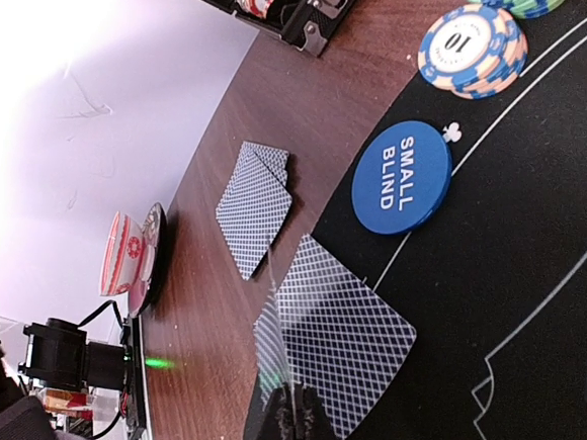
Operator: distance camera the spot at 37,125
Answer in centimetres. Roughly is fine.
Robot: 39
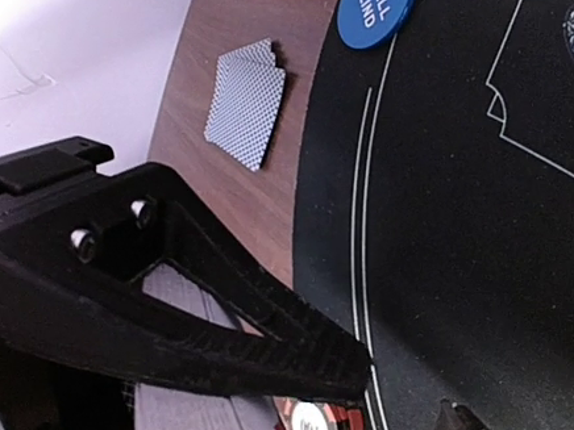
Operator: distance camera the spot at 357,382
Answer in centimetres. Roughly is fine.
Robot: 9
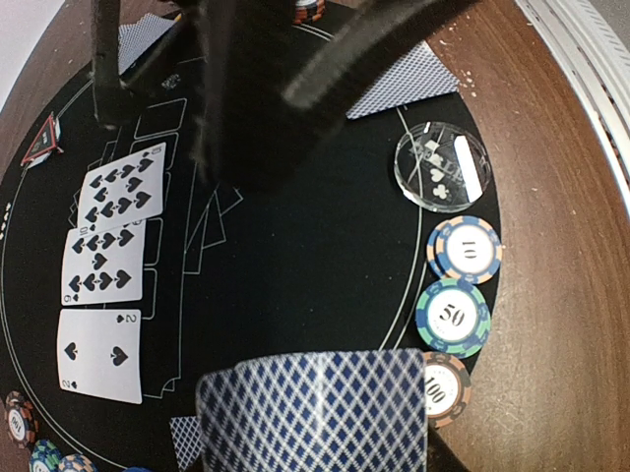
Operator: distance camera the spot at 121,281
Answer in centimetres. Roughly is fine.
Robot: 20
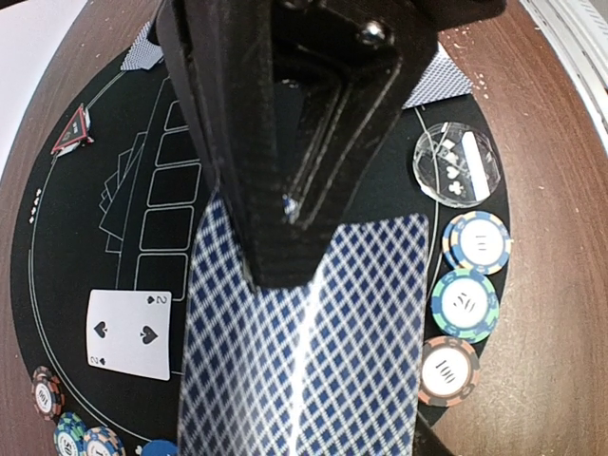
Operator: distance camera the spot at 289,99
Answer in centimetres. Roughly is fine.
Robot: 22
